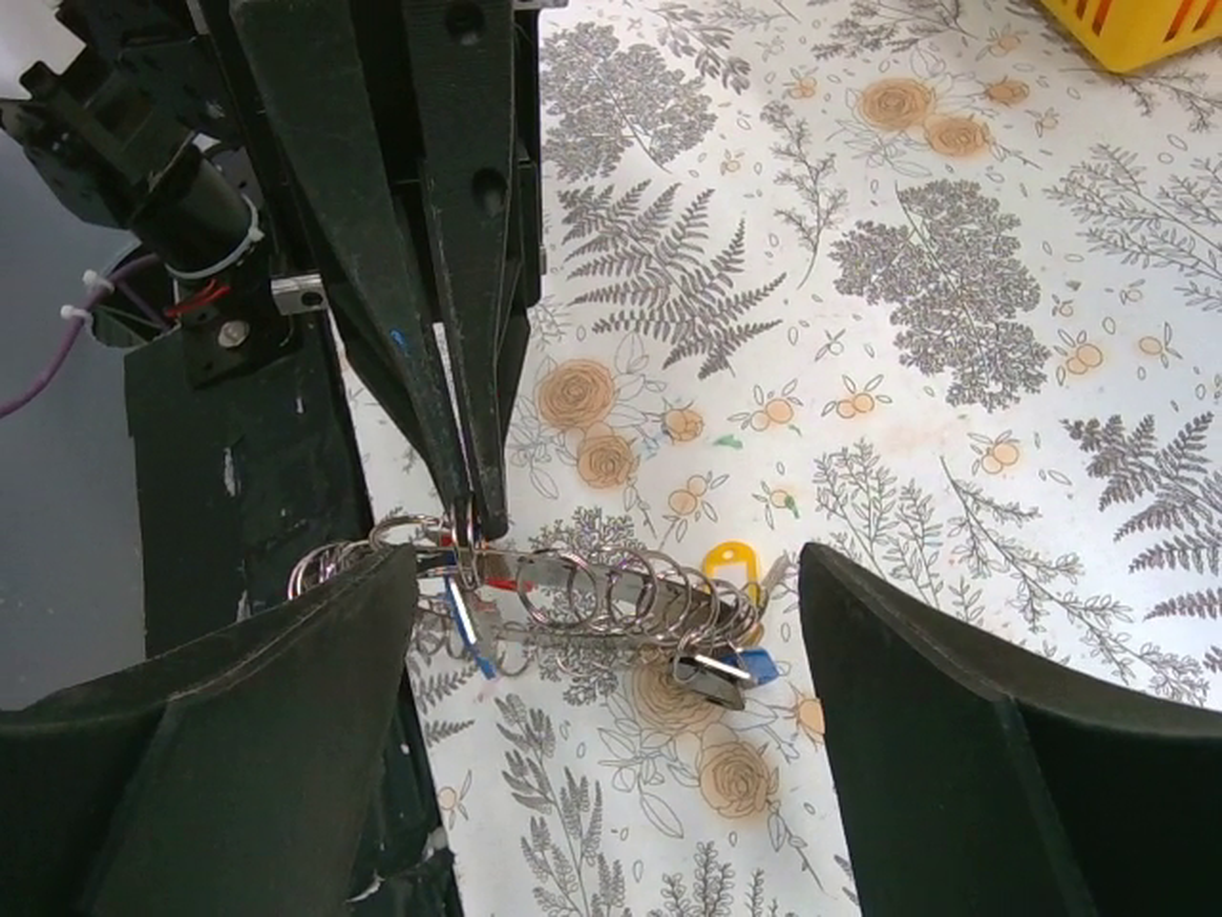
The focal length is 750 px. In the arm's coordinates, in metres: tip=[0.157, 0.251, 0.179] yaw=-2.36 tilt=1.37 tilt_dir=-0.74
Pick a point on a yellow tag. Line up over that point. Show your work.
Yellow tag: pixel (732, 553)
Spot straight below the gripper: (703, 710)
Offset right in the picture ≈ 0.015 m
Offset up in the picture ≈ 0.064 m
Picture right, in the arm's axes = (cos(yaw), sin(yaw)) = (cos(-2.36), sin(-2.36)) = (-0.710, -0.704)
Picture up, in the arm's axes = (-sin(yaw), cos(yaw)) = (0.704, -0.710)
Move = offset right × picture right + offset up × picture up = 0.015 × (-0.710, -0.704) + 0.064 × (0.704, -0.710) = (0.034, -0.056) m
Goal = tip + move = (0.157, 0.251) + (0.034, -0.056) = (0.191, 0.195) m
Length of the move = √(0.034² + (-0.056)²) = 0.066 m
Lined up before the move (within 0.02 m)? 0.066 ≥ 0.02, so no
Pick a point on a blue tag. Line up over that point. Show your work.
Blue tag: pixel (753, 660)
Spot straight below the gripper: (703, 710)
Offset right in the picture ≈ 0.020 m
Offset up in the picture ≈ 0.016 m
Picture right, in the arm's axes = (cos(yaw), sin(yaw)) = (cos(-2.36), sin(-2.36)) = (-0.710, -0.704)
Picture up, in the arm's axes = (-sin(yaw), cos(yaw)) = (0.704, -0.710)
Move = offset right × picture right + offset up × picture up = 0.020 × (-0.710, -0.704) + 0.016 × (0.704, -0.710) = (-0.003, -0.025) m
Goal = tip + move = (0.157, 0.251) + (-0.003, -0.025) = (0.154, 0.226) m
Length of the move = √((-0.003)² + (-0.025)²) = 0.025 m
Lined up before the move (within 0.02 m)? 0.025 ≥ 0.02, so no
